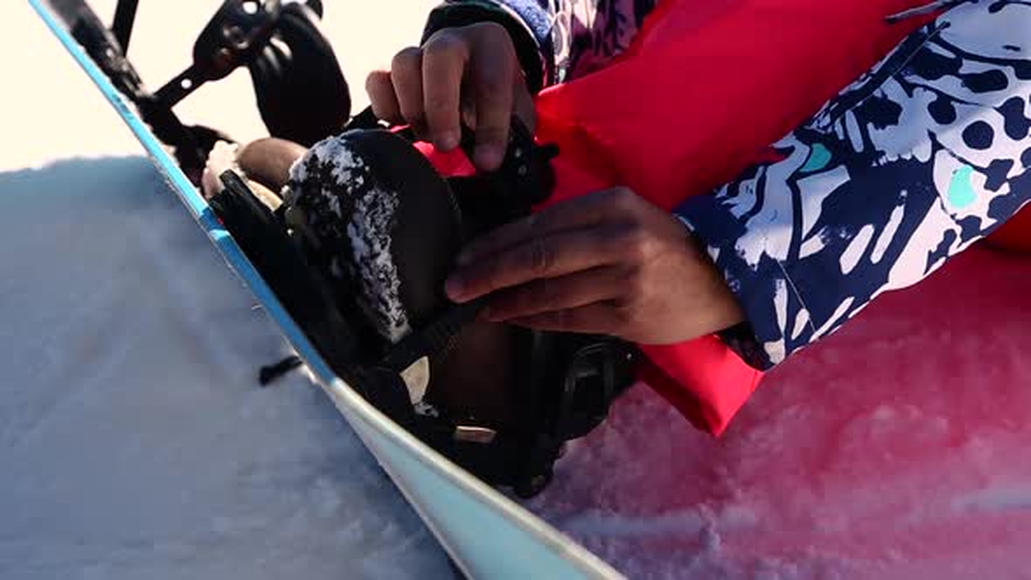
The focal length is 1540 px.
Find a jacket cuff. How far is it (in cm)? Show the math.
Position in the image: (741, 280)
Endpoints: (706, 196), (776, 364)
Apparent size = √((776 - 706)² + (364 - 196)²) = 182 px
Physical size ≈ 11.5 cm
Depth = focal length × physical size / apparent size = 1540 × 11.5 / 182 = 97.3 cm
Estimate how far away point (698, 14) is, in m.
1.106
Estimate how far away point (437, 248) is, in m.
0.952
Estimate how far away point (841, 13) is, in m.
1.076
